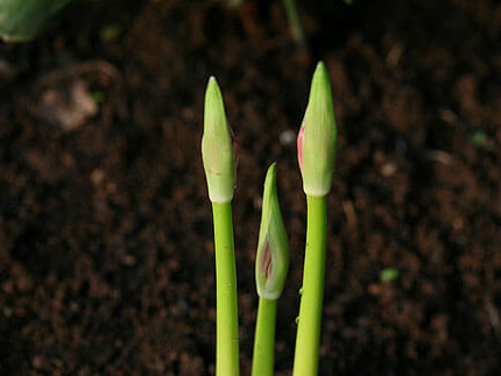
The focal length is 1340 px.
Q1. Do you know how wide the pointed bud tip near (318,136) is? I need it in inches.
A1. 0.5 in

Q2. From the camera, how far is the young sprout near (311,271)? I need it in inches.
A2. 20.4 in

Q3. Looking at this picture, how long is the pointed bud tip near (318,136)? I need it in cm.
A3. 4.8 cm

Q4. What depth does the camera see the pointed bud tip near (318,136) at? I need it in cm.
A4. 48.2 cm

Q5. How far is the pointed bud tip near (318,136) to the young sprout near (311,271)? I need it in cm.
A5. 6.1 cm

